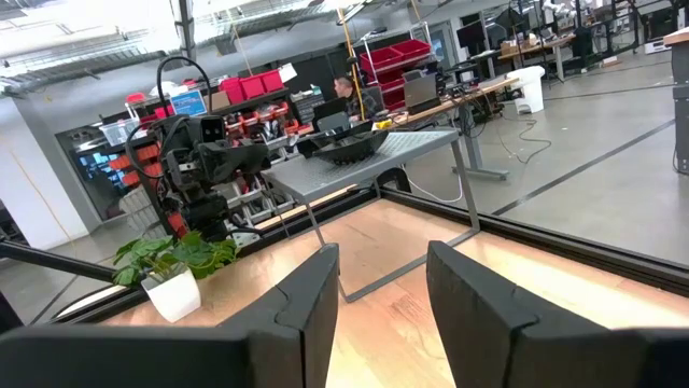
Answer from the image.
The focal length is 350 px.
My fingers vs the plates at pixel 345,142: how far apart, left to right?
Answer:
1.3 cm left.
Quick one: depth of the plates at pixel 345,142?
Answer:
About 49.2 cm.
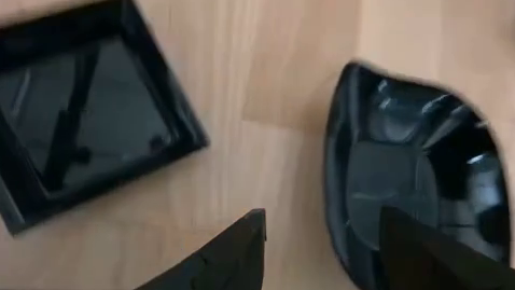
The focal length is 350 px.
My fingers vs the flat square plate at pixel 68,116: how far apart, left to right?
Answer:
8.2 cm left.
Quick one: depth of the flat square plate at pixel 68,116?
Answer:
About 11.3 cm.
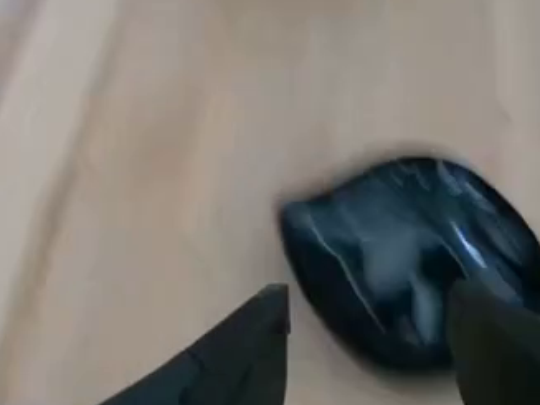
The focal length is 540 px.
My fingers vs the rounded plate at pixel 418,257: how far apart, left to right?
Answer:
2.7 cm right.
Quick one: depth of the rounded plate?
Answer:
About 19.2 cm.
